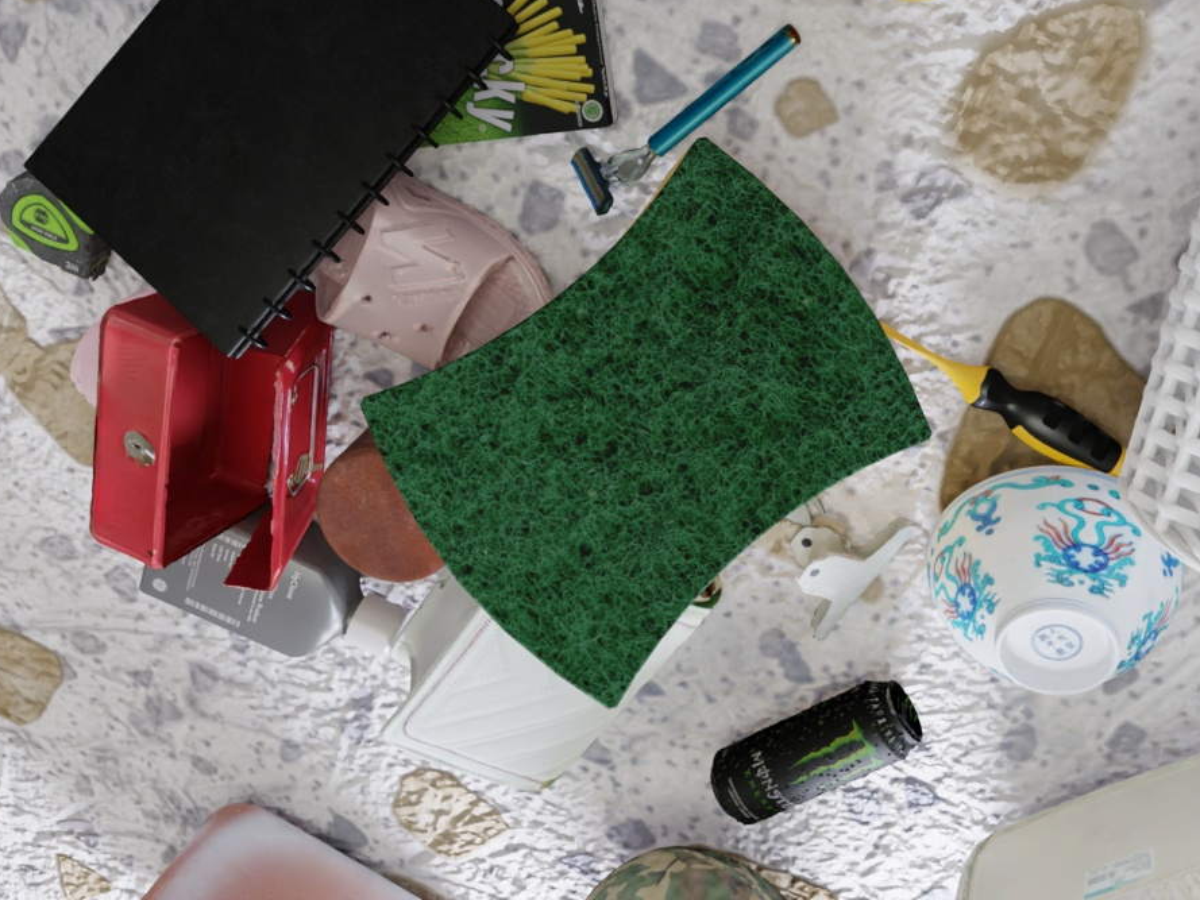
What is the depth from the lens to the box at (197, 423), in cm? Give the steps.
Edge pixels: (153, 292), (153, 567)
Actual span parallel to the image plane ≈ 16.6 cm
Span in the image = 567 − 292 = 275 px
Focal length ≈ 1240 px
Distance = focal length × actual span ÷ span in the image = 1240 × 16.6 ÷ 275 = 74.9 cm
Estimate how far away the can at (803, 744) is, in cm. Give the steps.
Edge pixels: (716, 799), (914, 708)
Actual span parallel to the image plane ≈ 14.0 cm
Span in the image = √((914 − 716)² + (799 − 708)²) = 218 px
Distance = focal length × actual span ÷ span in the image = 1240 × 14.0 ÷ 218 = 79.6 cm
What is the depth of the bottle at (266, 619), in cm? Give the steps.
Edge pixels: (179, 559), (389, 651)
Actual span parallel to the image plane ≈ 15.5 cm
Span in the image = √((389 − 179)² + (651 − 559)²) = 229 px
Distance = focal length × actual span ÷ span in the image = 1240 × 15.5 ÷ 229 = 83.9 cm
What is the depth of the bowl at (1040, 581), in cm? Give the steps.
Edge pixels: (927, 577), (1183, 577)
Actual span parallel to the image plane ≈ 14.4 cm
Span in the image = 1183 − 927 = 256 px
Distance = focal length × actual span ÷ span in the image = 1240 × 14.4 ÷ 256 = 69.8 cm
